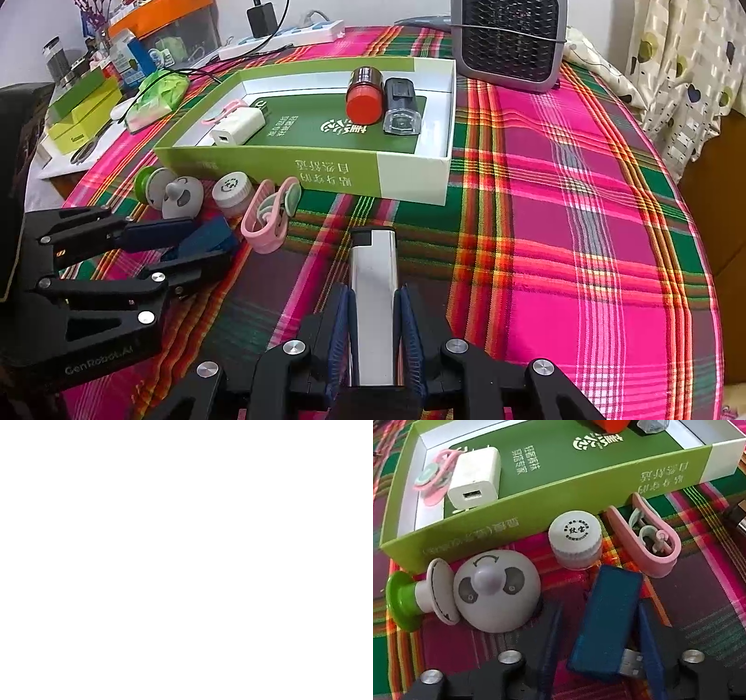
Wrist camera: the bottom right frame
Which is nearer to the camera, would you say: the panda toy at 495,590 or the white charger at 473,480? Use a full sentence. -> In the depth comparison of the panda toy at 495,590 and the white charger at 473,480, the closer one is the panda toy.
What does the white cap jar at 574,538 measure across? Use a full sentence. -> The span of the white cap jar at 574,538 from edge to edge is 26 millimeters.
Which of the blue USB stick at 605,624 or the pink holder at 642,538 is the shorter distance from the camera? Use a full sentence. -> Between the blue USB stick at 605,624 and the pink holder at 642,538, the one more in the foreground is the blue USB stick.
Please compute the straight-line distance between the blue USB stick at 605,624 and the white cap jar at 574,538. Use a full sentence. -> As the crow flies, the blue USB stick at 605,624 to the white cap jar at 574,538 is 44 millimeters.
